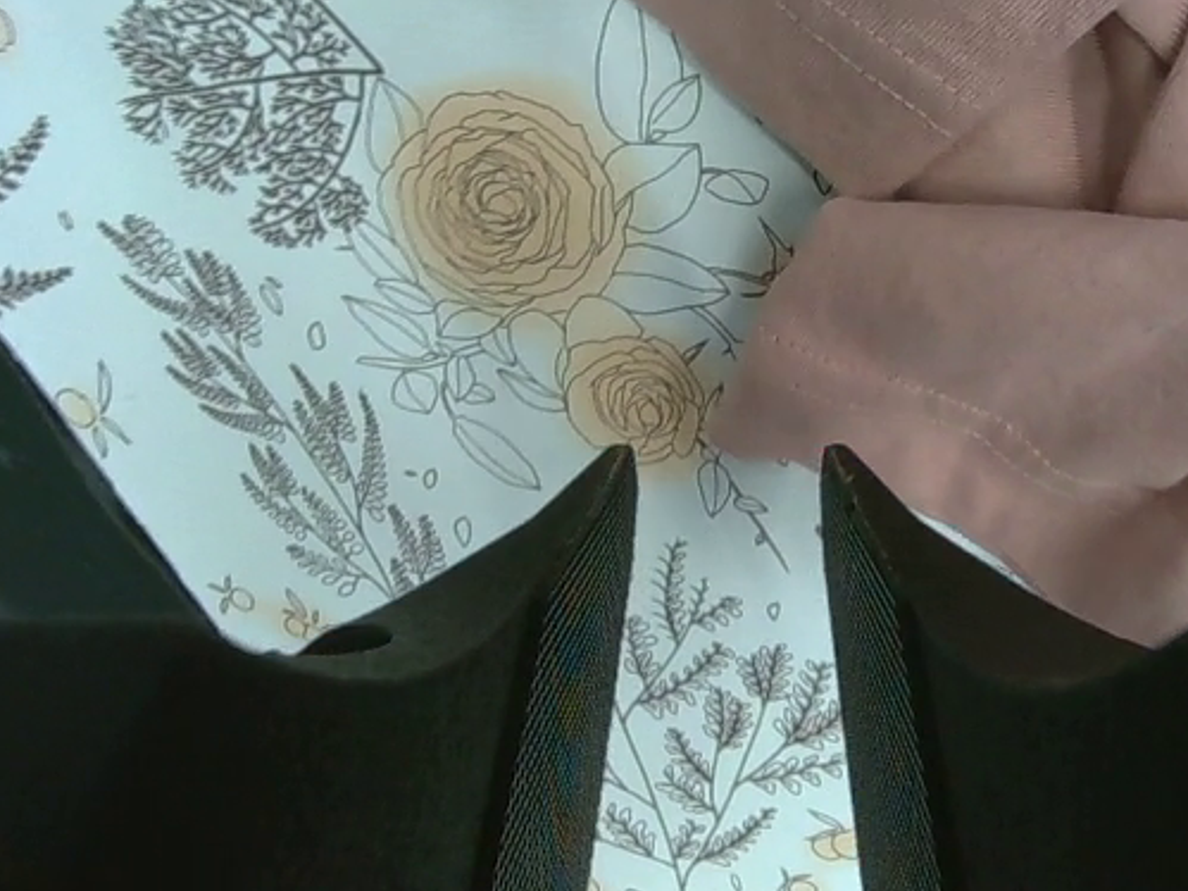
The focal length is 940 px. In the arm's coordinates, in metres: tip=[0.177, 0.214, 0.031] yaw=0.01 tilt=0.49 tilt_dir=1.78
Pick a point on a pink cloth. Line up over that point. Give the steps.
Pink cloth: at (1122, 36)
Where the gripper would land: (736, 417)
Gap right in the picture ≈ 0.050 m
Gap up in the picture ≈ 0.066 m
Picture right, in the arm's axes = (cos(yaw), sin(yaw)) = (cos(0.01), sin(0.01)) = (1.000, 0.010)
Picture up, in the arm's axes = (-sin(yaw), cos(yaw)) = (-0.010, 1.000)
Move = gap right × picture right + gap up × picture up = 0.050 × (1.000, 0.010) + 0.066 × (-0.010, 1.000) = (0.049, 0.067) m
New position = tip + move = (0.177, 0.214) + (0.049, 0.067) = (0.226, 0.281) m
Distance to move = √(0.049² + 0.067²) = 0.083 m
Lined up before the move (within 0.02 m)? 0.083 ≥ 0.02, so no
